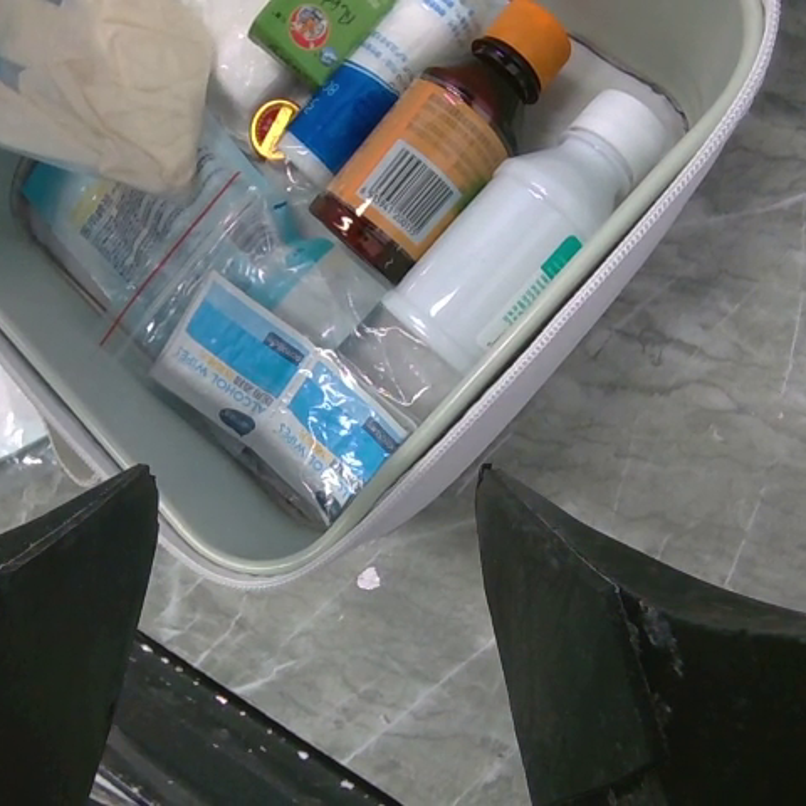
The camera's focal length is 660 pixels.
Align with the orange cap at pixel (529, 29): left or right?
right
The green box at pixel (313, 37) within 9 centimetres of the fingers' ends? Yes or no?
no
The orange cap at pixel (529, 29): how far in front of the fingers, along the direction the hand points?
150 millimetres
